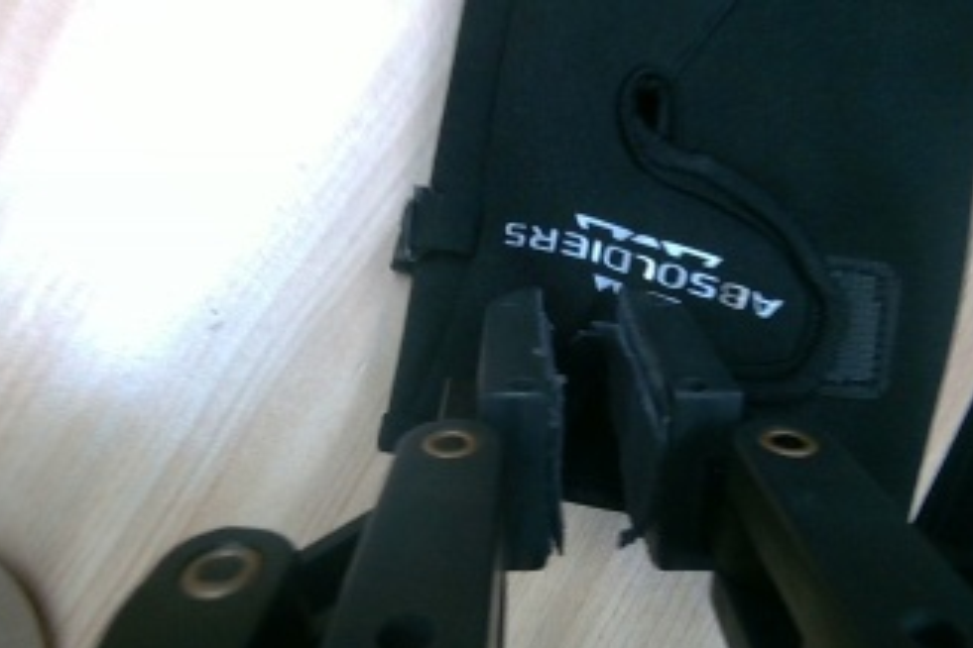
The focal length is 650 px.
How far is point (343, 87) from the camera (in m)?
0.137
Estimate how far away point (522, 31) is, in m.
0.109
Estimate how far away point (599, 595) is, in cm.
13.3
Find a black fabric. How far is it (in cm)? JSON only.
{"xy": [709, 153], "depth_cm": 11.0}
